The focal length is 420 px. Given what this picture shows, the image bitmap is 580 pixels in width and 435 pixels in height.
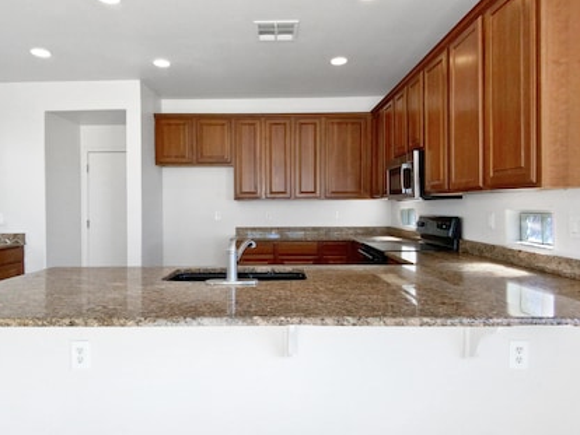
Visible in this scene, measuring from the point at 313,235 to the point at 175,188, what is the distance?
1767mm

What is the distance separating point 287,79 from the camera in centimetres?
431

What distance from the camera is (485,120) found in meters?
2.24

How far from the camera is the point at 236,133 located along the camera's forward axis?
479 centimetres

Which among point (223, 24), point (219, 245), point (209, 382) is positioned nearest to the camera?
point (209, 382)

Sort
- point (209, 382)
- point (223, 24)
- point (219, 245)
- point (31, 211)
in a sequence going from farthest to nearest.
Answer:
point (219, 245) > point (31, 211) > point (223, 24) > point (209, 382)

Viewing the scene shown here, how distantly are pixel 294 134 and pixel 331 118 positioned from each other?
0.45m

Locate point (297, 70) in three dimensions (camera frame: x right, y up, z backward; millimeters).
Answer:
(60, 1386, -4060)

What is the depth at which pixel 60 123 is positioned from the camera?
15.4 feet

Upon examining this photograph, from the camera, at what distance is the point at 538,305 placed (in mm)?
1466

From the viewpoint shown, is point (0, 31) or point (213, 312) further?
point (0, 31)

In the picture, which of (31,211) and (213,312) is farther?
(31,211)

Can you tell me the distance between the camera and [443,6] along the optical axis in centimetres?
288

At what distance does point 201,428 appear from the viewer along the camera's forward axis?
1.67 meters

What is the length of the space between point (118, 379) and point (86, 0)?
2.37m

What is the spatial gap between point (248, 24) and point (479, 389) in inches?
106

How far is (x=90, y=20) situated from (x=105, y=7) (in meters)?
0.25

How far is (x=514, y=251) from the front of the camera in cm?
256

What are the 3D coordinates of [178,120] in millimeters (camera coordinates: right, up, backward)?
(-1270, 1085, -4745)

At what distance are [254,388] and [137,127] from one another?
3.38 m

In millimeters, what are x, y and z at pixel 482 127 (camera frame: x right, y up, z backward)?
(990, 460, -2264)

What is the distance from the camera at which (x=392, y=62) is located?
154 inches

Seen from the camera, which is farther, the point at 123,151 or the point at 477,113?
the point at 123,151
